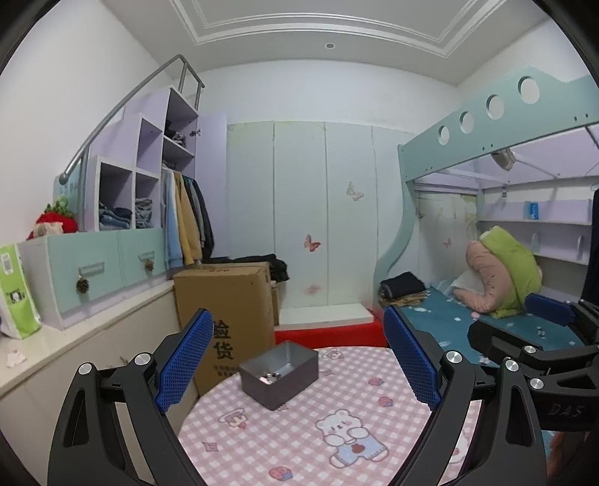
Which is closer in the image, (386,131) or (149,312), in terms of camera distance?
(149,312)

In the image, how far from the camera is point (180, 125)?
4.897 feet

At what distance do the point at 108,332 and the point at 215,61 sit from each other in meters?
2.22

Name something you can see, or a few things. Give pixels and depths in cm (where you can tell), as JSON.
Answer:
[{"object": "tall cardboard box", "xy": [228, 322], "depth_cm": 102.4}, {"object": "small grey open box", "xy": [278, 374]}, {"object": "pink checked cloth", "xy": [300, 441], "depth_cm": 26.9}]

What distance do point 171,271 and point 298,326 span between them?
2.835 ft

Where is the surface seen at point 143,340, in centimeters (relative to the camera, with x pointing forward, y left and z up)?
(72.7, 60.6, -36.3)

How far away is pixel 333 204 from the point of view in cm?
170.9

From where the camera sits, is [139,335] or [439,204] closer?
[139,335]

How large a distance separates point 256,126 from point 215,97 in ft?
1.67

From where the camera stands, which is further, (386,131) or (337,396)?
(386,131)

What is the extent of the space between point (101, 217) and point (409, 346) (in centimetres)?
98.6

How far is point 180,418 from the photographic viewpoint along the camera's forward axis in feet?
2.75

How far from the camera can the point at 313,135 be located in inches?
65.16

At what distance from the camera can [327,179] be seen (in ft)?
5.54

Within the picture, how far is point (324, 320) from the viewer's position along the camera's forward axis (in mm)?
1486

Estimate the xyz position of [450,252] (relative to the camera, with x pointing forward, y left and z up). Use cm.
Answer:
(175.5, -140.3, -3.2)

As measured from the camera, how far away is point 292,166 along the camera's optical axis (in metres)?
1.67

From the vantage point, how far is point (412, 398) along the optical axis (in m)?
0.33
